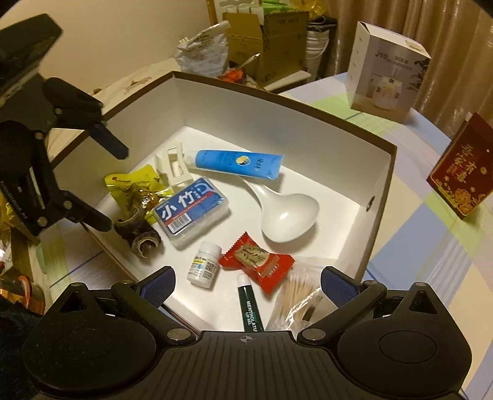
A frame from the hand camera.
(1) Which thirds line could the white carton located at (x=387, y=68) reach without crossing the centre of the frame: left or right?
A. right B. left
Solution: A. right
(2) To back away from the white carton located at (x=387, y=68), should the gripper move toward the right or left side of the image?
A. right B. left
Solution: B. left
